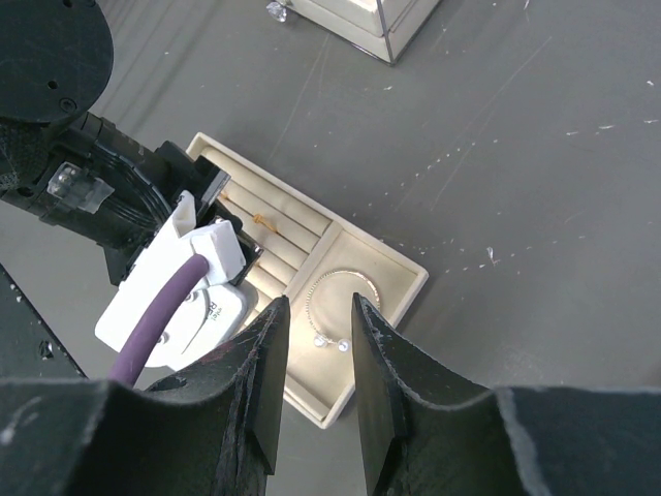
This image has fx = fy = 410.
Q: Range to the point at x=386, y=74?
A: 34.1 cm.
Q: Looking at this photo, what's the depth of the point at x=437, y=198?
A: 31.3 cm.
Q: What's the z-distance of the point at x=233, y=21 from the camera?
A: 39.5 cm.
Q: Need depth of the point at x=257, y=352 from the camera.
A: 9.3 cm.
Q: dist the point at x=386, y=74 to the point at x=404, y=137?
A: 6.0 cm.
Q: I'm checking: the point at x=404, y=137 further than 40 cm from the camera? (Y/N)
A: N.
